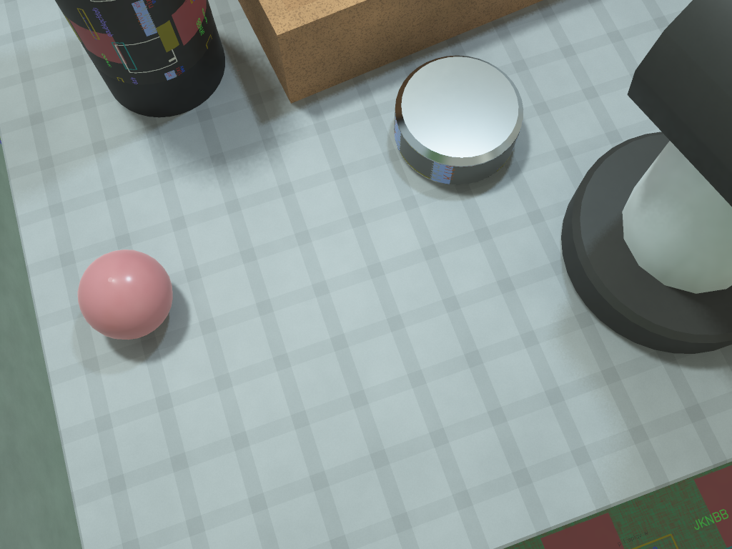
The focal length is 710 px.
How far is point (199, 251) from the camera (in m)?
0.472
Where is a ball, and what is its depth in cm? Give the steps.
Location: (125, 294)
Edges: (78, 294), (172, 294)
Apparent size = 172 - 78 = 94 px
Actual size ≈ 5.3 cm
Depth = focal length * actual size / apparent size = 710 * 5.3 / 94 = 40.0 cm
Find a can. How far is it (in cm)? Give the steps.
Location: (457, 119)
Edges: (394, 120), (522, 120)
Apparent size = 522 - 394 = 128 px
Actual size ≈ 8.3 cm
Depth = focal length * actual size / apparent size = 710 * 8.3 / 128 = 46.0 cm
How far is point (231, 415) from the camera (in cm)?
43.5
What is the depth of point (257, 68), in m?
0.520
